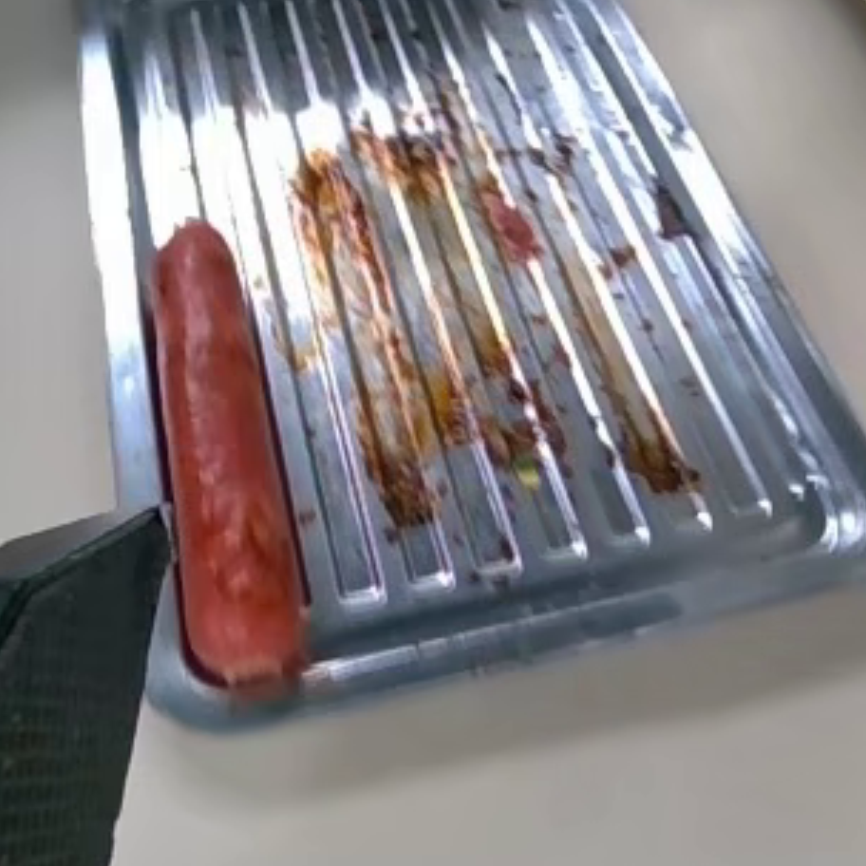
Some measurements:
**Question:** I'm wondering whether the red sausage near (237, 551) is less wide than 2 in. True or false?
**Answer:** true

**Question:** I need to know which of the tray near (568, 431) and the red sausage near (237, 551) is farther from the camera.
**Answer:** the tray

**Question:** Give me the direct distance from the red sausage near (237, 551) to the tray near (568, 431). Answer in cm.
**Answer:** 7 cm

